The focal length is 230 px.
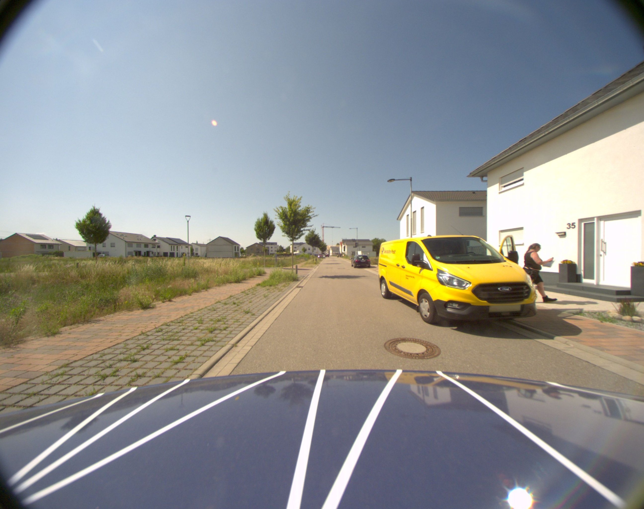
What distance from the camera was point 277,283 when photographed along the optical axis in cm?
1242

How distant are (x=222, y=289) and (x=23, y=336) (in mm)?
6780

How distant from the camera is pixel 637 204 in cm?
626

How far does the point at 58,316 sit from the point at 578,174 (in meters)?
16.0

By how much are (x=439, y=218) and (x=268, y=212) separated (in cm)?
1669

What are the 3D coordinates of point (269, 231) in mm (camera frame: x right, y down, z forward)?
(-5639, -2733, 23928)

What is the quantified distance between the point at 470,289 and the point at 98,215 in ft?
94.2

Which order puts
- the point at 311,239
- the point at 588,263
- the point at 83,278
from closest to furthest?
the point at 588,263
the point at 83,278
the point at 311,239

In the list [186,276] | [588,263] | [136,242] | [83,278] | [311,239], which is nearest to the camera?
[588,263]

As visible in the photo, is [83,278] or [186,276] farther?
[83,278]

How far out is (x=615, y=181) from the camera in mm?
6738

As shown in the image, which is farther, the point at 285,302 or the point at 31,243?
the point at 31,243

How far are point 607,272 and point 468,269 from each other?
21.4ft

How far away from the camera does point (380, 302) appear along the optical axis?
779cm

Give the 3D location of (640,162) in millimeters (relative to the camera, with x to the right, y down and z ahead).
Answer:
(8715, -2581, 6212)

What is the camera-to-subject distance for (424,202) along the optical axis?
20.0 metres

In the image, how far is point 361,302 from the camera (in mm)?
7937

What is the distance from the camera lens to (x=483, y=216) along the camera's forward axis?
1761 cm

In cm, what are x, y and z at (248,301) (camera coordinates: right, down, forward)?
(-269, 161, 815)

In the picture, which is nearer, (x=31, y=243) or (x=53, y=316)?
(x=53, y=316)

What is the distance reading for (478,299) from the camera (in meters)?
3.93

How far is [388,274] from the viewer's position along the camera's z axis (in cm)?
721

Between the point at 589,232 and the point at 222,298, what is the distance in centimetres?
1298
